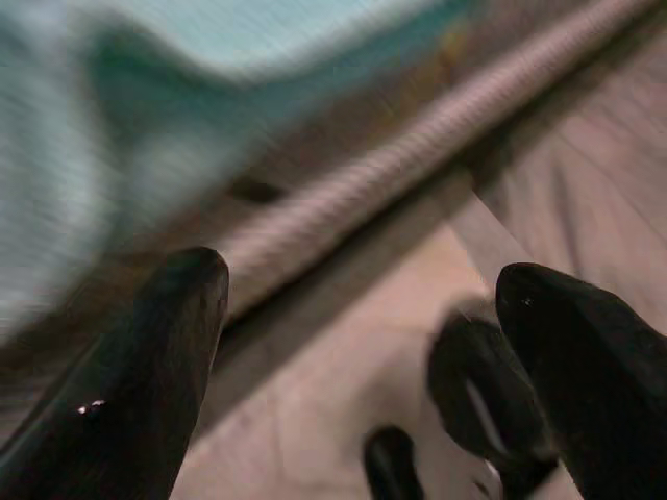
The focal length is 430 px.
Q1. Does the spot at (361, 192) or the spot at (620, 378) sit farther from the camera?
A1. the spot at (361, 192)

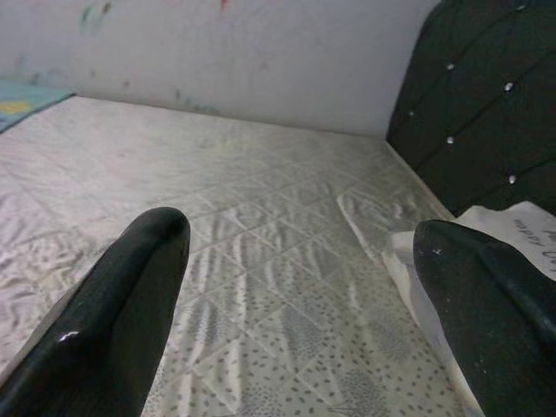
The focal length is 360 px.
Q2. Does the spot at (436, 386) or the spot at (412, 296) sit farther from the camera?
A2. the spot at (412, 296)

